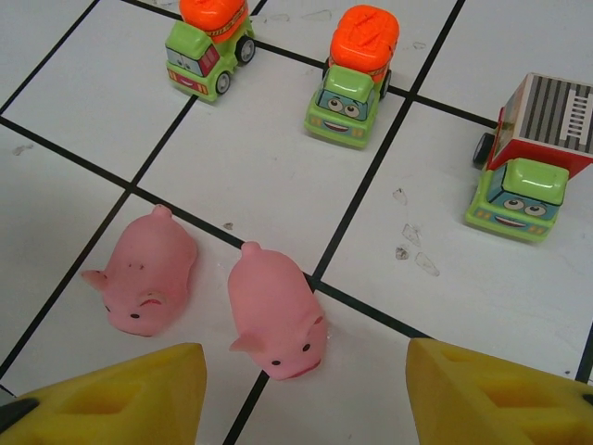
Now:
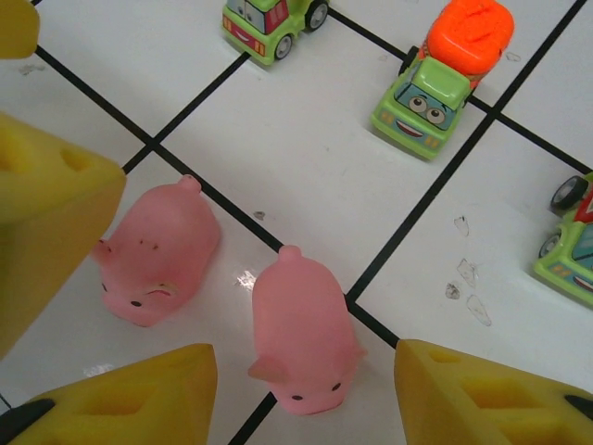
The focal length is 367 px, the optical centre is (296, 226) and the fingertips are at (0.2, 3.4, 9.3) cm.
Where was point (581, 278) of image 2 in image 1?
[500, 216]
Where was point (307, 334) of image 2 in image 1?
[274, 309]
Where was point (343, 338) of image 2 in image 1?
[305, 307]
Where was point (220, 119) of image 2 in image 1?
[182, 154]
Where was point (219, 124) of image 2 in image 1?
[182, 159]
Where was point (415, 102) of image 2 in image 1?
[332, 103]
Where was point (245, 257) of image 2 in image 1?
[222, 262]
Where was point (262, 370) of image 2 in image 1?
[242, 344]
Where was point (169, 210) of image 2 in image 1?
[147, 236]
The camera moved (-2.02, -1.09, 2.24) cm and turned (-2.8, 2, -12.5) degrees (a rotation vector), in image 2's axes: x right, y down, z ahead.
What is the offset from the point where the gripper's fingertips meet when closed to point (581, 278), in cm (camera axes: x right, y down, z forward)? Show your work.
Same point in image 1: (500, 216)
Lens distortion: small
Corrected for the turn = (500, 216) rotated by (2.8, -2, 12.5) degrees = (483, 241)
Shift in x = 483 - 581 = -98 px
Pixels from centre = 483 - 296 = 187 px
Depth = (focal length * move right - pixels from centre * move ahead) / shift = (367 * (-2.02) - 187 * 2.24) / (-98) = (-741.34 - 418.88) / (-98) = -1160.22 / (-98) = 11.8 cm
Right of the camera = (x - centre x) * depth / focal length = (581 - 296) * 11.8 / 367 = 9.2 cm
Down from the camera = (y - centre y) * depth / focal length = (278 - 226) * 11.8 / 367 = 1.7 cm
Offset = (right, down, depth) - fingertips = (9.2, 1.7, 11.8) - (0.2, 3.4, 9.3) = (9.0, -1.7, 2.5) cm
Between the fingers? no
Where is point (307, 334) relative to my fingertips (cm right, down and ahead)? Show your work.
Same point in image 1: (274, 309)
Lens distortion: small
Corrected for the turn = (274, 309) rotated by (2.8, -2, 12.5) degrees = (246, 283)
Shift in x = 246 - 307 = -61 px
Pixels from centre = 246 - 296 = -50 px
Depth = (focal length * move right - pixels from centre * move ahead) / shift = (367 * (-2.02) - (-50) * 2.24) / (-61) = (-741.34 - (-112)) / (-61) = -629.34 / (-61) = 10.3 cm
Right of the camera = (x - centre x) * depth / focal length = (307 - 296) * 10.3 / 367 = 0.3 cm
Down from the camera = (y - centre y) * depth / focal length = (334 - 226) * 10.3 / 367 = 3.0 cm
Offset = (right, down, depth) - fingertips = (0.3, 3.0, 10.3) - (0.2, 3.4, 9.3) = (0.1, -0.4, 1.0) cm
Between the fingers? maybe
